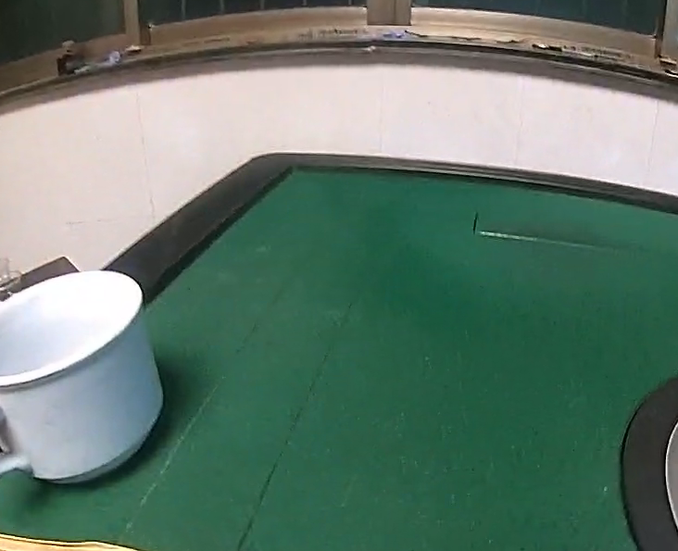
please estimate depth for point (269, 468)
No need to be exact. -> roughly 22 centimeters
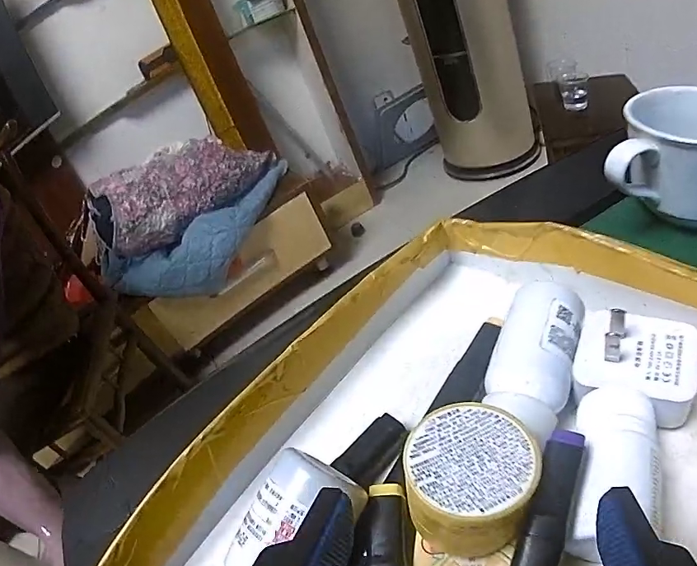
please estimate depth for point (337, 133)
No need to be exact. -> roughly 178 centimeters
